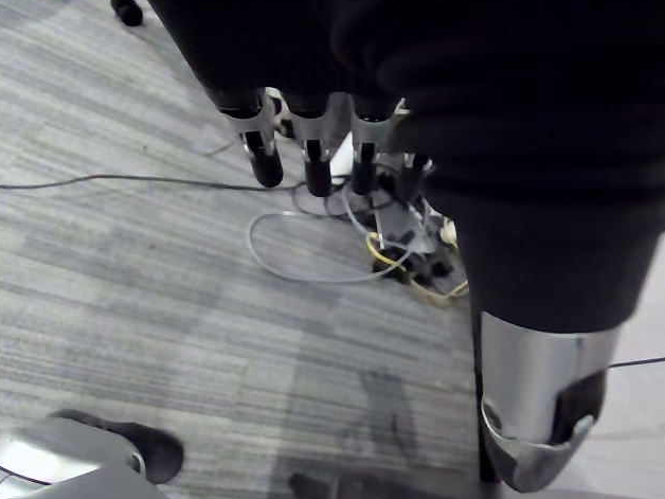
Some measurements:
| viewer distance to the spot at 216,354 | 0.58m |
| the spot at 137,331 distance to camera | 0.55m |
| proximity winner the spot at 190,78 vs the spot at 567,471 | the spot at 567,471 |
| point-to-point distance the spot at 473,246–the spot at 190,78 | 0.95m |
